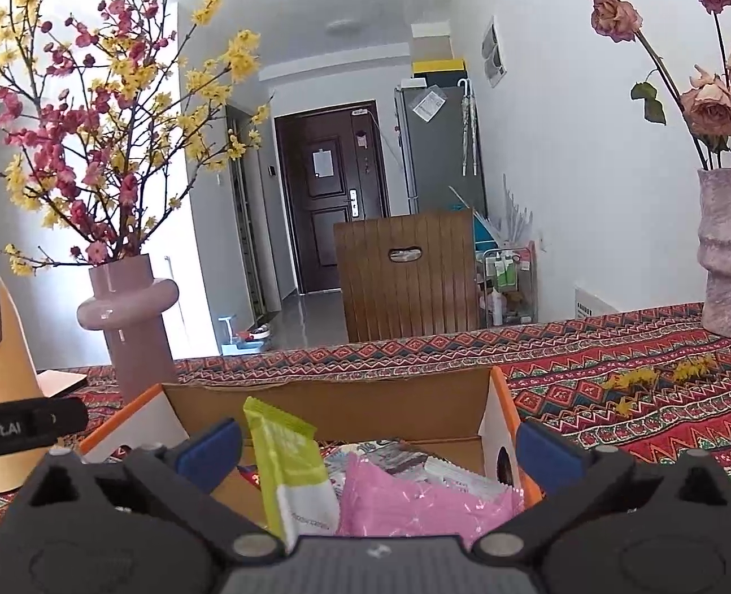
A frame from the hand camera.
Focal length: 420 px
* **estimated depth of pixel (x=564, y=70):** 1.18 metres.
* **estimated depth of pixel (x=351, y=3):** 2.81 metres.
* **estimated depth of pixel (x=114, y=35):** 0.45 metres.
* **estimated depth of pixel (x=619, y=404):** 0.33 metres.
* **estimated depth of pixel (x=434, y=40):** 3.24 metres.
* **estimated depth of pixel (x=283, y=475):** 0.20 metres.
